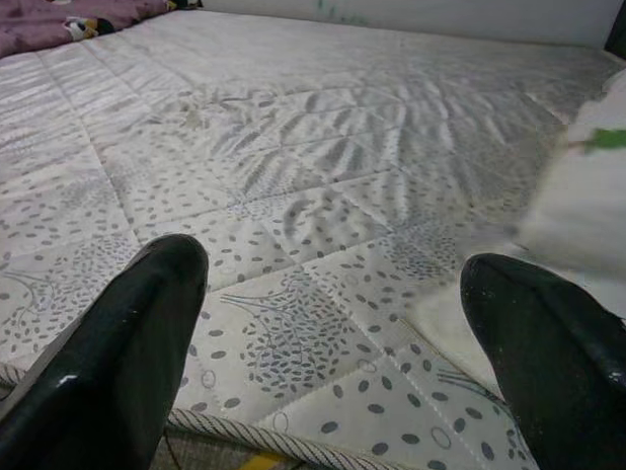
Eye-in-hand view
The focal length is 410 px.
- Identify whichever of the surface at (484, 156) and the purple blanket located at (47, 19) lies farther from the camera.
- the purple blanket located at (47, 19)
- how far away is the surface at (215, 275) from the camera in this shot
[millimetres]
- 307 mm
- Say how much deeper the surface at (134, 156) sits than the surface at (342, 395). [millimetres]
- 229 mm
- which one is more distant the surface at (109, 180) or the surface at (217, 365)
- the surface at (109, 180)
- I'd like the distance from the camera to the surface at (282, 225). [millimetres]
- 366 mm
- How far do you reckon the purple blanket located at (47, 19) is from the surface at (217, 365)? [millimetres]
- 1033 mm
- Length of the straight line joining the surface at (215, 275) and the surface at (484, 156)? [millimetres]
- 389 mm
